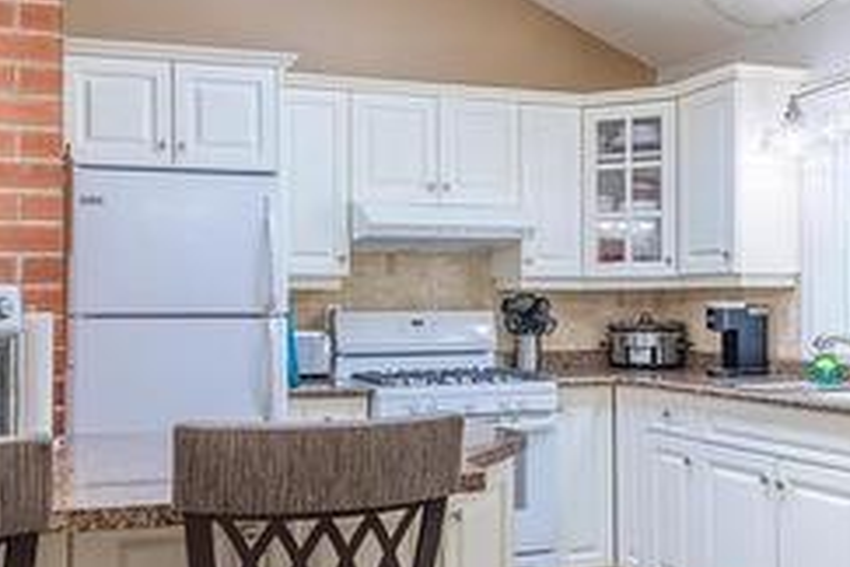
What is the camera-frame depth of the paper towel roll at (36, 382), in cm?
224.0
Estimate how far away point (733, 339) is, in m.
4.25
